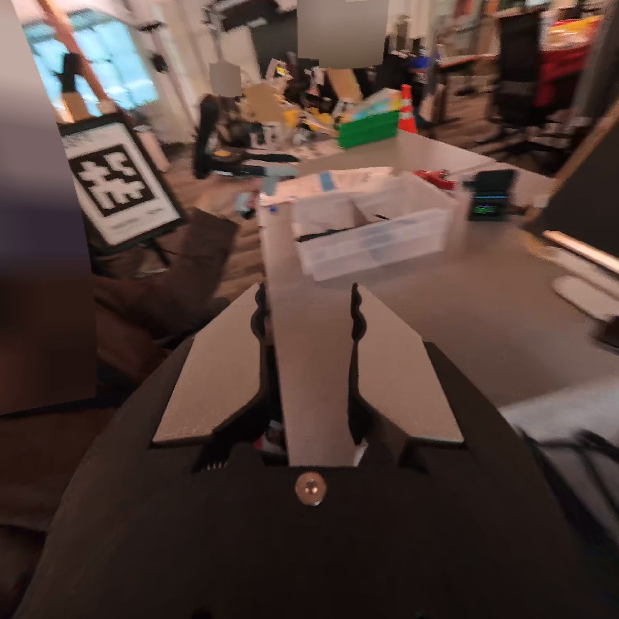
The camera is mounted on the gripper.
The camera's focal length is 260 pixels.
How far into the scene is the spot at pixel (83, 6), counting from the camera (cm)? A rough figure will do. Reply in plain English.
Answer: The camera is separated from the spot at pixel (83, 6) by 411 centimetres.
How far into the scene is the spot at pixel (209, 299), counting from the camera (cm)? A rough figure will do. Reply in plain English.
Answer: The camera is separated from the spot at pixel (209, 299) by 57 centimetres.
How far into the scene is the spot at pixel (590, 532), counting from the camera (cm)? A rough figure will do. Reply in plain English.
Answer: The camera is separated from the spot at pixel (590, 532) by 21 centimetres.
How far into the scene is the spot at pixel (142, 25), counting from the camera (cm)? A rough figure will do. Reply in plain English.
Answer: The camera is separated from the spot at pixel (142, 25) by 394 centimetres.
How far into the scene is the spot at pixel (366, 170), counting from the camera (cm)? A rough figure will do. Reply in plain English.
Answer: The camera is separated from the spot at pixel (366, 170) by 95 centimetres.
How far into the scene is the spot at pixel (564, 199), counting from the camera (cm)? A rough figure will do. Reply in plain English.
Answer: The camera is separated from the spot at pixel (564, 199) by 34 centimetres.
